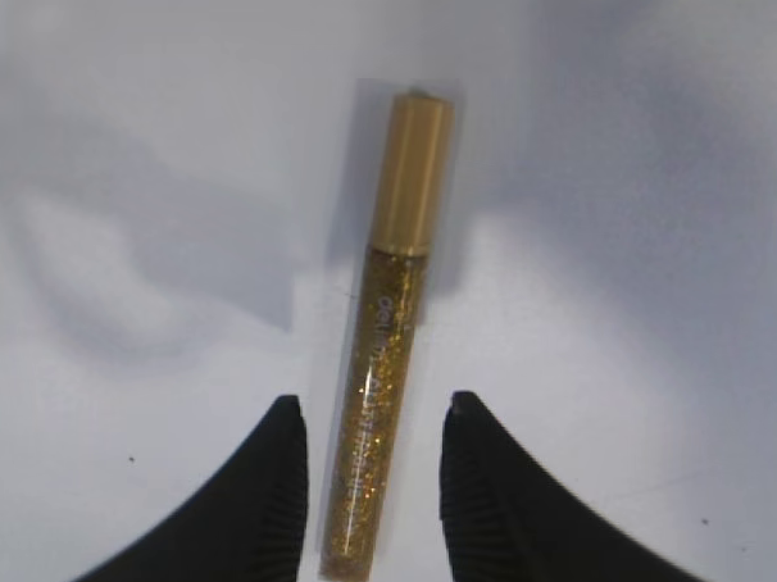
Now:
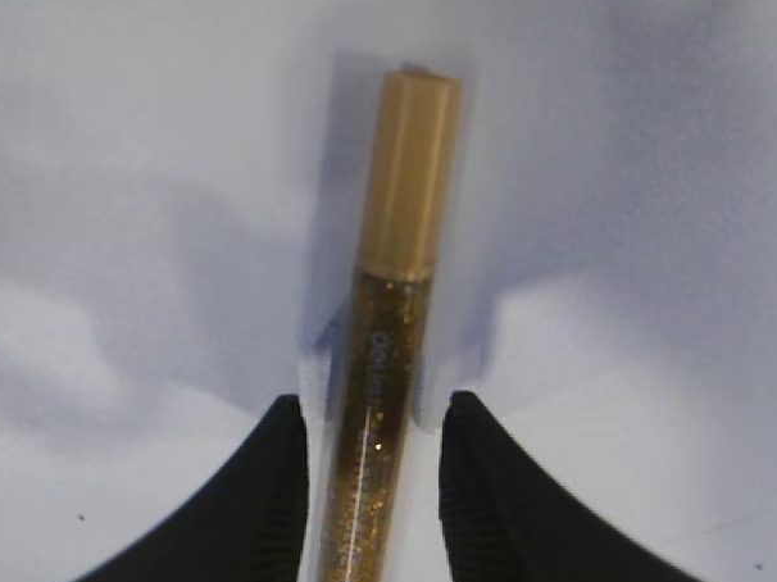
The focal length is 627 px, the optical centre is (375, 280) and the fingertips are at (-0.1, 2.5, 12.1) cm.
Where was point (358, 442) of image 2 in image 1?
[366, 389]
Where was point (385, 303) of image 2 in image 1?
[390, 273]
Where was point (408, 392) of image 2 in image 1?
[407, 349]
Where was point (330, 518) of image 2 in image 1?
[340, 457]
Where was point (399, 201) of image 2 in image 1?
[402, 194]
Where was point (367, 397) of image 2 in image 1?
[374, 350]
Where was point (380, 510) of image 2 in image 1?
[381, 448]
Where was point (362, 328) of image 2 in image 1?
[371, 294]
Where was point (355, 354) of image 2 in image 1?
[365, 314]
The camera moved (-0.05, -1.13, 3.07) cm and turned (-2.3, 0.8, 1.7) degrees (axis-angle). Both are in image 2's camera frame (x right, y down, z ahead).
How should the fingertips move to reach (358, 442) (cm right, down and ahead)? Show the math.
In image 1: (366, 389)
Lens distortion: small
With the camera's turn undone = (366, 389) rotated by (2.3, -0.8, -1.7) degrees = (360, 364)
Parallax in y = 364 − 442 = -78 px
Pixels from centre = 364 − 280 = 84 px
Depth = (focal length × move down − pixels from centre × move ahead) ÷ parallax = (627 × (-1.13) − 84 × 3.07) ÷ (-78) = (-708.51 − 257.88) ÷ (-78) = -966.39 ÷ (-78) = 12.4 cm
Right of the camera = (x − centre x) × depth ÷ focal length = (358 − 375) × 12.4 ÷ 627 = -0.3 cm
Down from the camera = (y − centre y) × depth ÷ focal length = (442 − 280) × 12.4 ÷ 627 = 3.2 cm
Offset = (right, down, depth) − fingertips = (-0.3, 3.2, 12.4) − (-0.1, 2.5, 12.1) = (-0.2, 0.7, 0.3) cm
Is that point where the fingertips would close? yes
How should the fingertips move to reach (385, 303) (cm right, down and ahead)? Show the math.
In image 1: (390, 273)
Lens distortion: small
With the camera's turn undone = (390, 273) rotated by (2.3, -0.8, -1.7) degrees = (381, 247)
Parallax in y = 247 − 303 = -56 px
Pixels from centre = 247 − 280 = -33 px
Depth = (focal length × move down − pixels from centre × move ahead) ÷ parallax = (627 × (-1.13) − (-33) × 3.07) ÷ (-56) = (-708.51 − (-101.31)) ÷ (-56) = -607.2 ÷ (-56) = 10.8 cm
Right of the camera = (x − centre x) × depth ÷ focal length = (385 − 375) × 10.8 ÷ 627 = 0.2 cm
Down from the camera = (y − centre y) × depth ÷ focal length = (303 − 280) × 10.8 ÷ 627 = 0.4 cm
Offset = (right, down, depth) − fingertips = (0.2, 0.4, 10.8) − (-0.1, 2.5, 12.1) = (0.3, -2.1, -1.3) cm
Is that point where the fingertips would close? no
